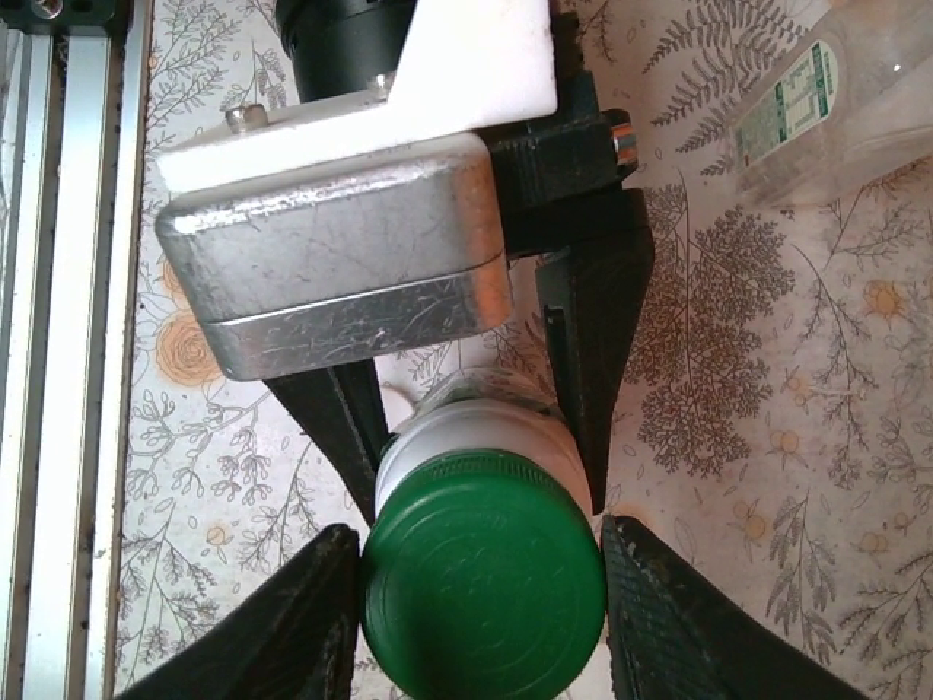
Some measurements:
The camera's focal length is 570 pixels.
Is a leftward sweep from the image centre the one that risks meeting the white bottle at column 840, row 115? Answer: No.
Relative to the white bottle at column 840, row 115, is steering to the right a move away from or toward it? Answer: Toward.
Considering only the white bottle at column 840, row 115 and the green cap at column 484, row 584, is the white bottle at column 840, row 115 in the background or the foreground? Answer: The background.
